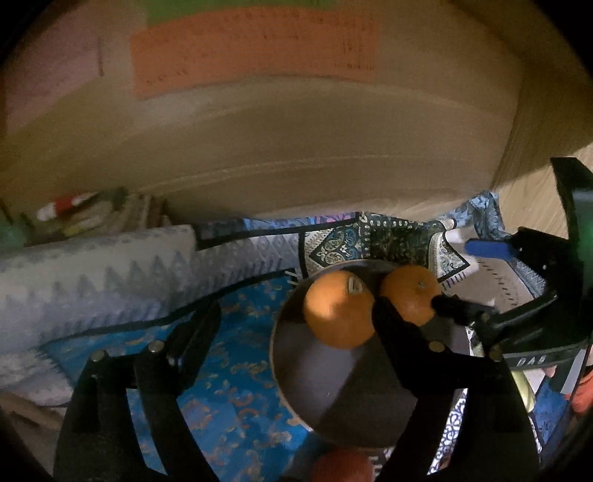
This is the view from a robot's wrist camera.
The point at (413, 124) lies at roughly 0.20 m from the camera.
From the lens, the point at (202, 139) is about 0.17 m away.
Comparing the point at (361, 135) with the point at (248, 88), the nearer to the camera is the point at (248, 88).
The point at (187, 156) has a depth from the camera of 0.17 m.
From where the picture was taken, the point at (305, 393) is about 0.15 m away.
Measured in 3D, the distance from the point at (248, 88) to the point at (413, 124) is 0.18 m.
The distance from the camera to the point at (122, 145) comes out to 0.14 m.
